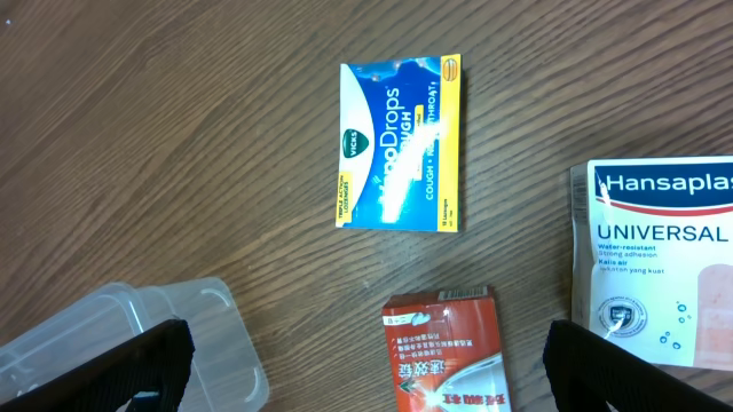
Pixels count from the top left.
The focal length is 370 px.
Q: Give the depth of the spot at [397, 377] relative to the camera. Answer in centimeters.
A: 23.4 cm.
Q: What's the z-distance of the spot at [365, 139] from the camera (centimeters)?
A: 24.5 cm.
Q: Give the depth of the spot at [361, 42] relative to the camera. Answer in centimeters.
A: 28.0 cm.
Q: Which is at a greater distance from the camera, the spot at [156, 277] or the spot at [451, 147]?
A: The spot at [156, 277].
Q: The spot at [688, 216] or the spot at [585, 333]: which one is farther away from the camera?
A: The spot at [688, 216].
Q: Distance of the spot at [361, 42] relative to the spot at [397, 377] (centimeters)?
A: 23.7 cm.
